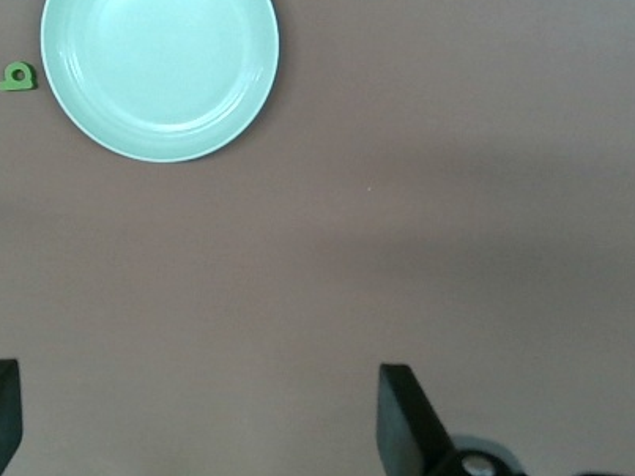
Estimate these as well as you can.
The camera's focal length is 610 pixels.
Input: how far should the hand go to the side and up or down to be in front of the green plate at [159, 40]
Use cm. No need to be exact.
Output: It needs 6 cm to the left and 12 cm up.
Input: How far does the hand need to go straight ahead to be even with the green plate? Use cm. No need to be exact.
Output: 38 cm along the approach axis.
